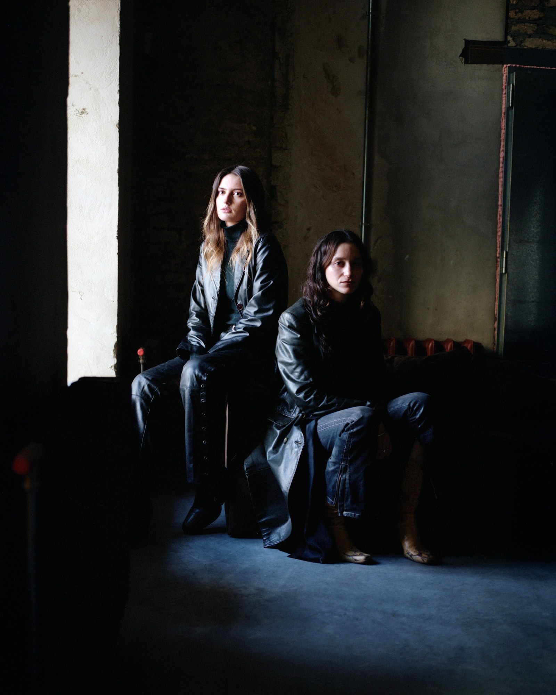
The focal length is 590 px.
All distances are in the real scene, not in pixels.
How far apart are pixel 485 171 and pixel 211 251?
2.51 m

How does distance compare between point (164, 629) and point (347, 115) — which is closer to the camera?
point (164, 629)

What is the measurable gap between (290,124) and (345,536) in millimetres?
3098

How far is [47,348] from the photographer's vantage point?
139cm

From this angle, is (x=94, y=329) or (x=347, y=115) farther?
(x=347, y=115)

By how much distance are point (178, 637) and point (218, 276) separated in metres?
1.80

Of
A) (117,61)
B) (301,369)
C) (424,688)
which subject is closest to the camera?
(424,688)

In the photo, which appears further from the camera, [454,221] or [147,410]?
[454,221]

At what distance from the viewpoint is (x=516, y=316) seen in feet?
14.8

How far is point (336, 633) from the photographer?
185 cm

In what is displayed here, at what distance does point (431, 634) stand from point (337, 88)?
3791 millimetres

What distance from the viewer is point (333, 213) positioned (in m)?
4.45

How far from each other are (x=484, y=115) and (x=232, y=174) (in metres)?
2.44

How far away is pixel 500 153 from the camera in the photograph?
4.49 metres

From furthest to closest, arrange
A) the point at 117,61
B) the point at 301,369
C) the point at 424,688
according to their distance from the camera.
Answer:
1. the point at 117,61
2. the point at 301,369
3. the point at 424,688

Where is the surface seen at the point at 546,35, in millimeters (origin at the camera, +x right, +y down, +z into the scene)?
(2009, -2332, 4418)

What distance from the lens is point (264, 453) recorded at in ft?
8.63

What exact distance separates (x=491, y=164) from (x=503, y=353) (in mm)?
1440

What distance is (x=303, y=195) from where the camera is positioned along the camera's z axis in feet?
14.5

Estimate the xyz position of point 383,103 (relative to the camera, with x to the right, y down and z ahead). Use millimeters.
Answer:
(793, -1831, 4422)

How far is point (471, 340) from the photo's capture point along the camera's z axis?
4.57 meters

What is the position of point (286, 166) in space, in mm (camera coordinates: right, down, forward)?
(63, -1340, 4383)

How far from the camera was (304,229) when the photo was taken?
4.43m
